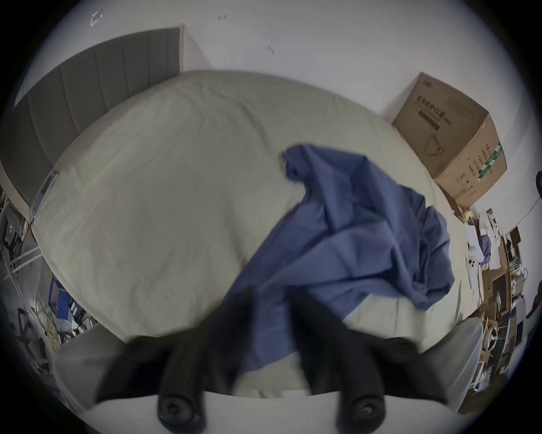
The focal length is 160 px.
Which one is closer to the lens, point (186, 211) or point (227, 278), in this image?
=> point (227, 278)
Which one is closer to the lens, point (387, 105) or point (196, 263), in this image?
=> point (196, 263)
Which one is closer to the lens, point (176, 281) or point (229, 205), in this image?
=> point (176, 281)
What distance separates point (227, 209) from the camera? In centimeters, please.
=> about 19.6 cm
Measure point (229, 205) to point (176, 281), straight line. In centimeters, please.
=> about 11.1 cm
